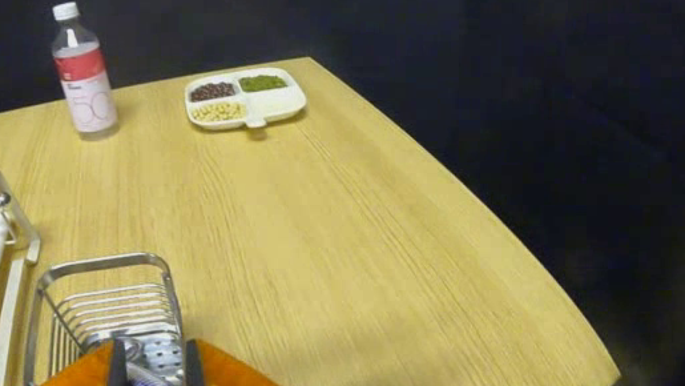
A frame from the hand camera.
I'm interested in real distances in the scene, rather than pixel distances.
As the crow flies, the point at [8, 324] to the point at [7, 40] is 58 cm.
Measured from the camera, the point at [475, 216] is 38 cm away.
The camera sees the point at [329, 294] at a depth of 31 cm.
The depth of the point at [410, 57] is 80 cm.
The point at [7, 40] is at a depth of 51 cm.
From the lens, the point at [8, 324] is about 23 cm away.
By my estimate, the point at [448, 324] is 29 cm from the camera.
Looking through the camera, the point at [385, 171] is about 44 cm away.
